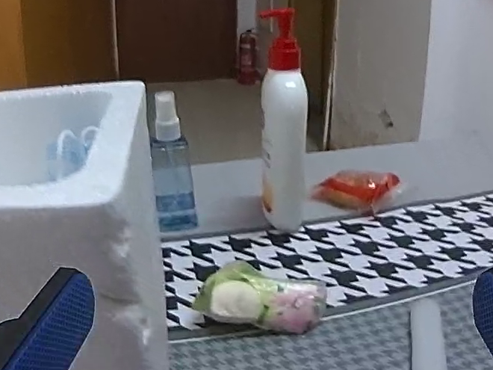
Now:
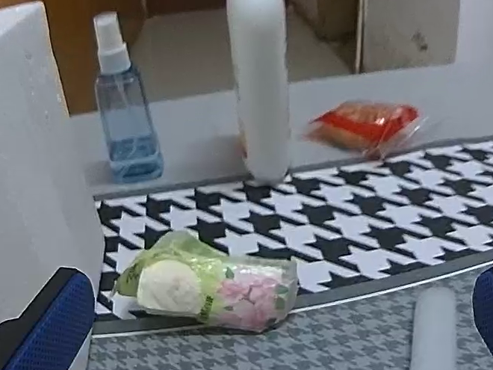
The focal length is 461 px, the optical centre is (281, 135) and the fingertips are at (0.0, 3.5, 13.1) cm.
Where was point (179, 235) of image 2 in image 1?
[234, 265]
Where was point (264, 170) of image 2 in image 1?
[285, 222]
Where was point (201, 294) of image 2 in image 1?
[260, 304]
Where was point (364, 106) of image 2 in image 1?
[357, 174]
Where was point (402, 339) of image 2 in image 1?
[404, 334]
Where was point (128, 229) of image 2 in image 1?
[179, 265]
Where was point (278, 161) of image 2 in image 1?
[296, 215]
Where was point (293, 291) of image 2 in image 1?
[323, 303]
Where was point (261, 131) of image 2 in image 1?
[285, 192]
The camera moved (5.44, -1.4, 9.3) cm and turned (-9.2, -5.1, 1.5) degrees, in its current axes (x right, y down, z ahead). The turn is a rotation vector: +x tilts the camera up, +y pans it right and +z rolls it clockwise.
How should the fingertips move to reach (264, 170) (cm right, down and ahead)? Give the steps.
In image 1: (285, 222)
Lens distortion: small
Without the rotation = (285, 222) rotated by (9.2, 5.1, -1.5) degrees = (327, 146)
Parallax in x = 327 - 264 = 63 px
Pixels from centre = 327 - 281 = 46 px
Depth = (focal length * move right - pixels from centre * move ahead) / parallax = (461 * 5.44 - 46 * 9.3) / 63 = (2507.84 - 427.8) / 63 = 2080.04 / 63 = 33.0 cm
Right of the camera = (x - centre x) * depth / focal length = (264 - 281) * 33.0 / 461 = -1.2 cm
Down from the camera = (y - centre y) * depth / focal length = (170 - 135) * 33.0 / 461 = 2.5 cm
Offset = (right, down, depth) - fingertips = (-1.2, 2.5, 33.0) - (0.0, 3.5, 13.1) = (-1.2, -1.0, 19.9) cm
Would the fingertips close on that exact spot? no
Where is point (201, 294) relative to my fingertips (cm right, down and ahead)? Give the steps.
In image 1: (260, 304)
Lens distortion: small
Without the rotation = (260, 304) rotated by (9.2, 5.1, -1.5) degrees = (304, 224)
Parallax in x = 304 - 201 = 103 px
Pixels from centre = 304 - 281 = 23 px
Depth = (focal length * move right - pixels from centre * move ahead) / parallax = (461 * 5.44 - 23 * 9.3) / 103 = (2507.84 - 213.9) / 103 = 2293.94 / 103 = 22.3 cm
Right of the camera ~ -4.1 cm
Down from the camera ~ 8.1 cm
Offset = (right, down, depth) - fingertips = (-4.1, 8.1, 22.3) - (0.0, 3.5, 13.1) = (-4.1, 4.6, 9.2) cm
Would the fingertips close on that exact spot? no
